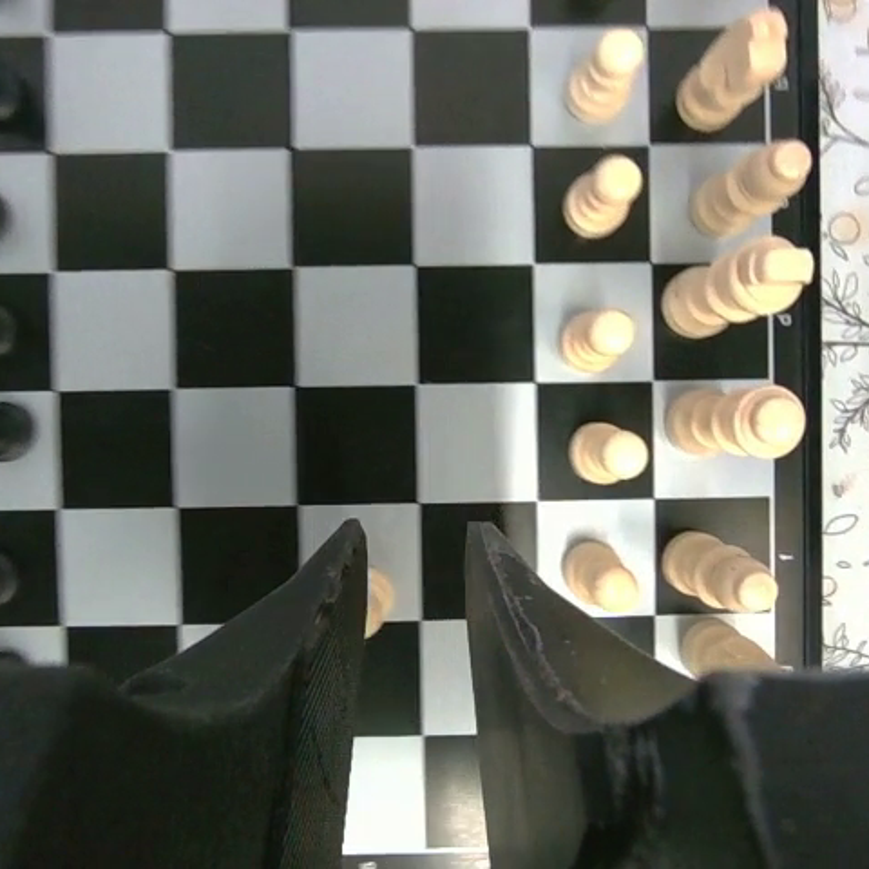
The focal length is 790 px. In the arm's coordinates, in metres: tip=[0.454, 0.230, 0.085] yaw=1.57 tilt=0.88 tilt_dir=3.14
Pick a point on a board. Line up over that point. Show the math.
Board: pixel (288, 270)
Going straight down, the gripper lands at: (419, 513)
Gap right in the image ≈ -0.034 m
Gap up in the image ≈ 0.065 m
Image right, in the arm's axes = (cos(yaw), sin(yaw)) = (cos(1.57), sin(1.57)) = (0.001, 1.000)
Image up, in the arm's axes = (-sin(yaw), cos(yaw)) = (-1.000, 0.001)
Move = gap right × image right + gap up × image up = -0.034 × (0.001, 1.000) + 0.065 × (-1.000, 0.001) = (-0.065, -0.034) m
Target = tip + move = (0.454, 0.230) + (-0.065, -0.034) = (0.389, 0.196) m
Distance to move = √((-0.065)² + (-0.034)²) = 0.073 m
Lined up already (within 0.02 m)? 0.073 ≥ 0.02, so no
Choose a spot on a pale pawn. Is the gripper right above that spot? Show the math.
Pale pawn: pixel (609, 451)
Going straight down, the gripper lands at: (419, 513)
Gap right in the image ≈ 0.045 m
Gap up in the image ≈ 0.016 m
Image right, in the arm's axes = (cos(yaw), sin(yaw)) = (cos(1.57), sin(1.57)) = (0.001, 1.000)
Image up, in the arm's axes = (-sin(yaw), cos(yaw)) = (-1.000, 0.001)
Move = gap right × image right + gap up × image up = 0.045 × (0.001, 1.000) + 0.016 × (-1.000, 0.001) = (-0.016, 0.045) m
Target = tip + move = (0.454, 0.230) + (-0.016, 0.045) = (0.438, 0.275) m
Distance to move = √((-0.016)² + 0.045²) = 0.048 m
Lined up (within 0.02 m)? 0.048 ≥ 0.02, so no
